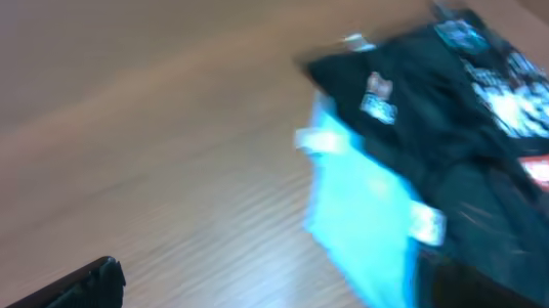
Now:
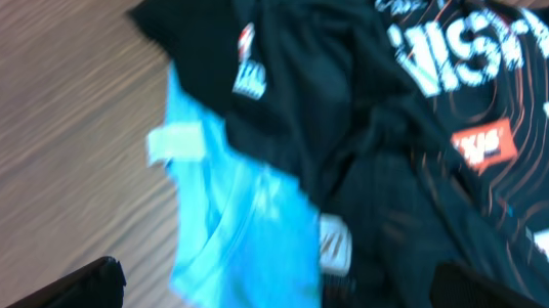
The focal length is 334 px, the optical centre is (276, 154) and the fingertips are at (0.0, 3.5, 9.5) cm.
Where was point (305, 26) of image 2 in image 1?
[423, 84]
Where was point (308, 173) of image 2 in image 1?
[418, 174]
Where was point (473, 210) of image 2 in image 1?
[534, 214]
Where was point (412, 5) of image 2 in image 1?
[489, 72]
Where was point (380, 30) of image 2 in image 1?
[468, 86]
